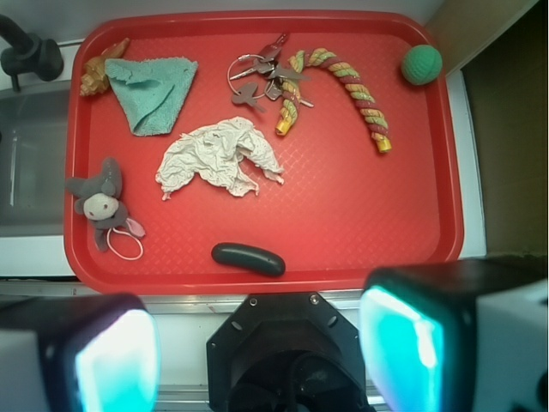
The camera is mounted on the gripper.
How far off is the point at (296, 166) from whoever took this picture, in cm?

30.3

The point at (44, 227) to the point at (193, 140), how far, in cm?

19.2

How far is the red tray located at (447, 172) from me, looking through this camera, in cm?

29.6

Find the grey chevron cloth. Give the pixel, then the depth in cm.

not in this picture

Locate a grey plush and estimate the distance from the camera (cm).

(101, 204), 26.3 cm

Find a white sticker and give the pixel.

no white sticker visible

Find a crumpled paper and give the pixel.

(218, 156)

